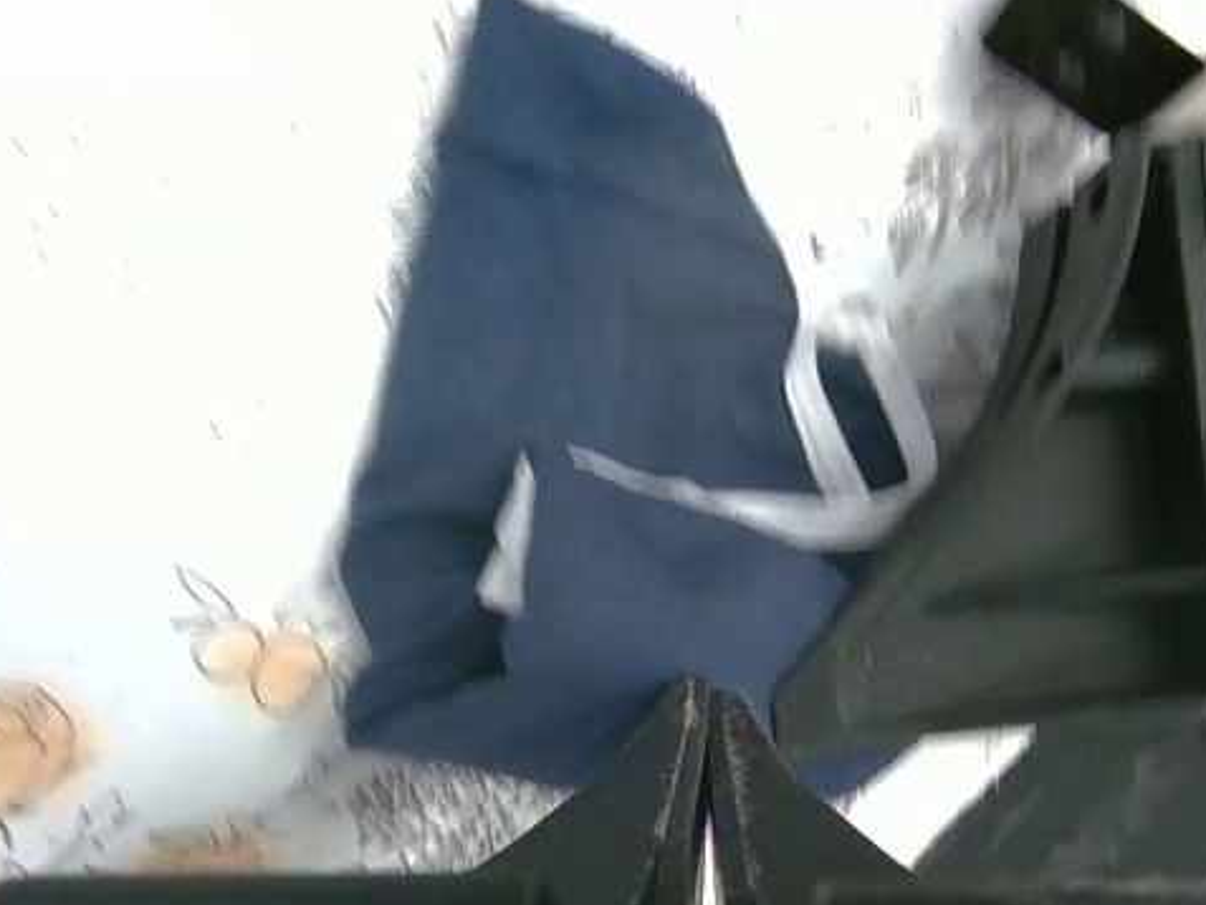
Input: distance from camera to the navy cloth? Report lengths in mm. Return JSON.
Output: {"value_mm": 175}
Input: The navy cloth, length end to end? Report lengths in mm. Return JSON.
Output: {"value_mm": 125}
